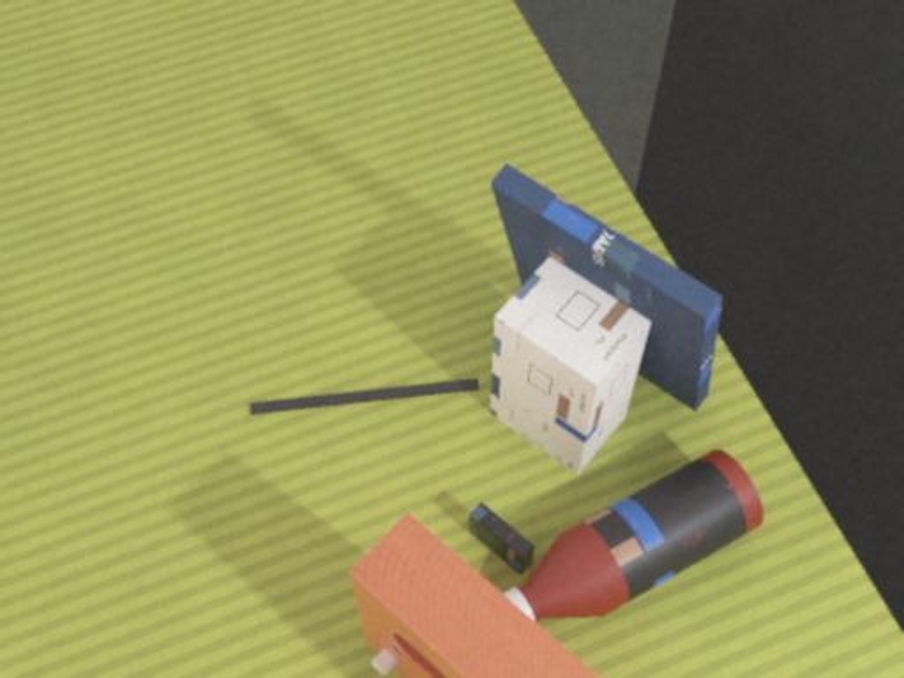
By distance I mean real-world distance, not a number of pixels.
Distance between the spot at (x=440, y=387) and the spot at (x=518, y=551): 0.162 metres
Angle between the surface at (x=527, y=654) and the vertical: 90 deg
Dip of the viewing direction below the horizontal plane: 60 deg
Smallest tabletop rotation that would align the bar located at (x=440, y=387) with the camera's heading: 84 deg
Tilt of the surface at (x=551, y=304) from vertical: 90 deg
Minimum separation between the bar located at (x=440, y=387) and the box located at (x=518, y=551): 0.109 metres
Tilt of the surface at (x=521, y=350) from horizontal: 90 deg
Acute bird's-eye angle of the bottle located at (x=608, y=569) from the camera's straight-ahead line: 61 deg
